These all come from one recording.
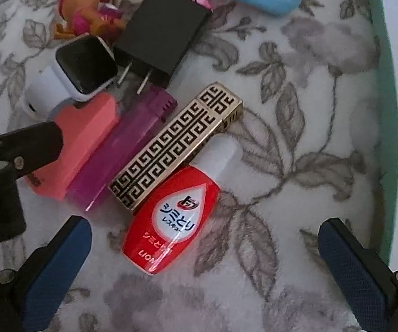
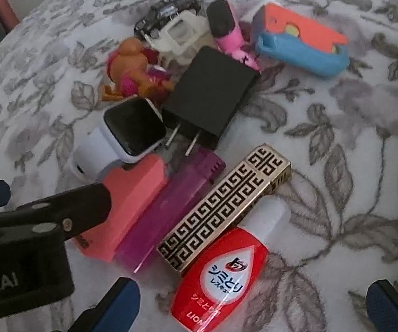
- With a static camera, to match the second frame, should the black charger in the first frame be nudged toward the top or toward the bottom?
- toward the bottom
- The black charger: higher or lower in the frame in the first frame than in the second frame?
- higher
